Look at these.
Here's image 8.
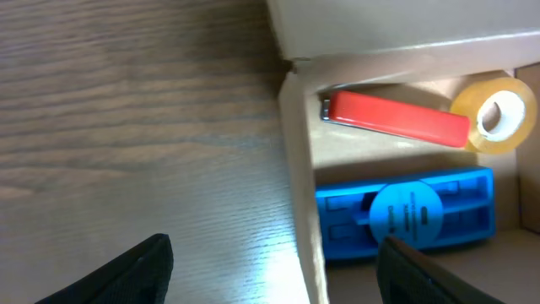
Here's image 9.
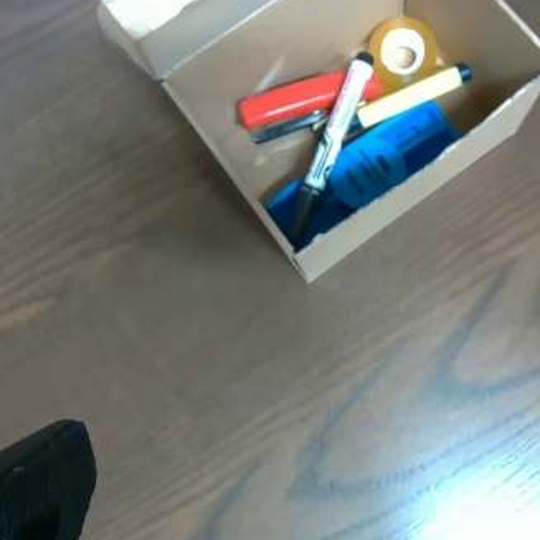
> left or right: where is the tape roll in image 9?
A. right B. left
A
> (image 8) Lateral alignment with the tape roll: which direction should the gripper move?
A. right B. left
A
